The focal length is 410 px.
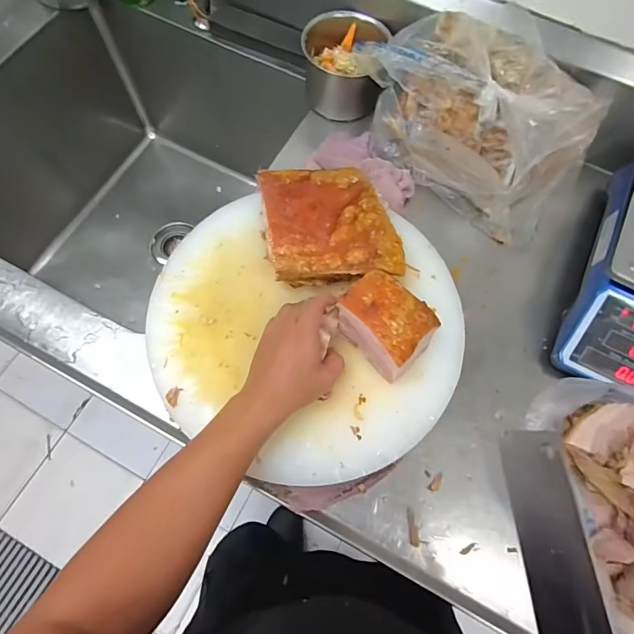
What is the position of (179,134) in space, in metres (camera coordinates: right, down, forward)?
(-0.383, -0.511, 1.155)

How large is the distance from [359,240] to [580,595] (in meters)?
0.352

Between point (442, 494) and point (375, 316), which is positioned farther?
point (442, 494)

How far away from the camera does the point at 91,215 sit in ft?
3.330

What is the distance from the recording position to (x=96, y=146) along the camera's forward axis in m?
1.095

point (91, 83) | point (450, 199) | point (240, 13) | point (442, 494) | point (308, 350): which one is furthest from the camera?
point (91, 83)

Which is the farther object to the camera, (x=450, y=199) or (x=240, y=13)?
(x=240, y=13)

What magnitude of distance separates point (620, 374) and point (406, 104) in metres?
0.457

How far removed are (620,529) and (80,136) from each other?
1.312 metres

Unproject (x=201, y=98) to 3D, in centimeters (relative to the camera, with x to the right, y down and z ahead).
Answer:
(-31.2, -58.9, 111.6)

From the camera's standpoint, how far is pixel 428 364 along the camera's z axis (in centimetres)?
45.5

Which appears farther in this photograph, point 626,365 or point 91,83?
point 91,83

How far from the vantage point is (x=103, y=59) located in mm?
1006

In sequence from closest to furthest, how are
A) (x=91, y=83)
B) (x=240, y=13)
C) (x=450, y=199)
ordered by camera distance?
(x=450, y=199) < (x=240, y=13) < (x=91, y=83)

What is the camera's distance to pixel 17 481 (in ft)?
4.389

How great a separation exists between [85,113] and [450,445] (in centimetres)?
113.8

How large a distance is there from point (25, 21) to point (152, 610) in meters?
0.992

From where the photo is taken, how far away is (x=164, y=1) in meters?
0.790

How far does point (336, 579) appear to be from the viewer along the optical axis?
571 millimetres

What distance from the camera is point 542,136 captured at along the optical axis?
1.578 ft

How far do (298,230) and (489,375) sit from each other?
31.2 centimetres

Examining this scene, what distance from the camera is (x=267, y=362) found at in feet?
1.306

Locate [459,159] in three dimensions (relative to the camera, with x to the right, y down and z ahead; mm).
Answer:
(184, -203, 531)
